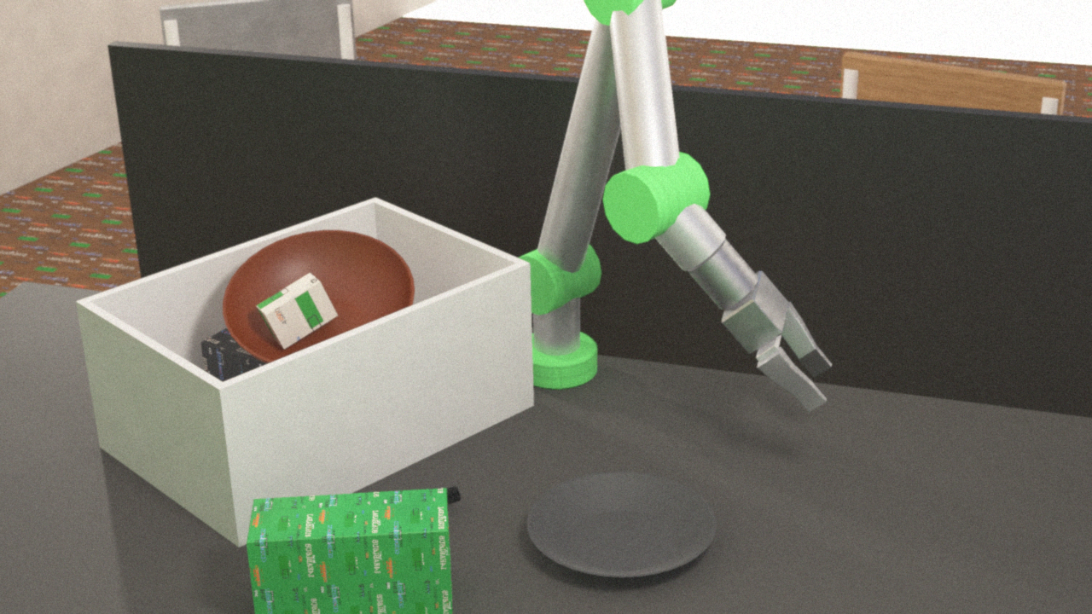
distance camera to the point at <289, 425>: 5 feet
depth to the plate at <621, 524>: 5 feet
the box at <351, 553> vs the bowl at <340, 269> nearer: The box
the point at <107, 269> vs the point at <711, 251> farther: The point at <107, 269>
